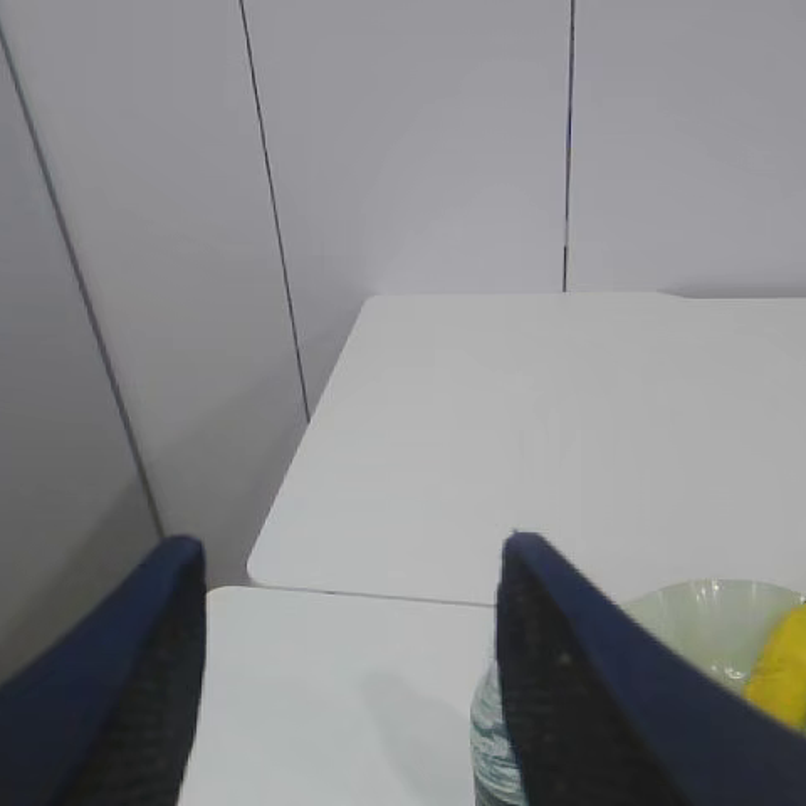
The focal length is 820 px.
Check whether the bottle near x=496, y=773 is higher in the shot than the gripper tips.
No.
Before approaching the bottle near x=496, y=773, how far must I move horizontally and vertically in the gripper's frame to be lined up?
Right 8.2cm; down 28.3cm.
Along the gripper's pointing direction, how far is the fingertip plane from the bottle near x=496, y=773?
23.6cm.
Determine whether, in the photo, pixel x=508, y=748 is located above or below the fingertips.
Below.
